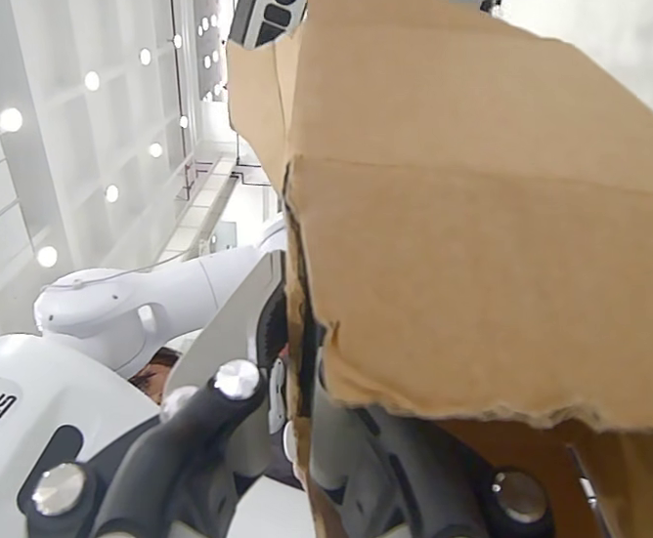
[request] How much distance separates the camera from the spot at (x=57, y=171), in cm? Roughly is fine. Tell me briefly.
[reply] Relative to the camera, the spot at (x=57, y=171) sits at a depth of 541 cm.
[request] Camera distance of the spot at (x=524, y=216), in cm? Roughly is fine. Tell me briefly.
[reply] The spot at (x=524, y=216) sits 8 cm from the camera.
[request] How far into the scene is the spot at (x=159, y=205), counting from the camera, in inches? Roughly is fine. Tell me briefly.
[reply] The spot at (x=159, y=205) has a depth from the camera of 276 in.
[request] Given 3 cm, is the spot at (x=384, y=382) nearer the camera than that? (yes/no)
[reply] no
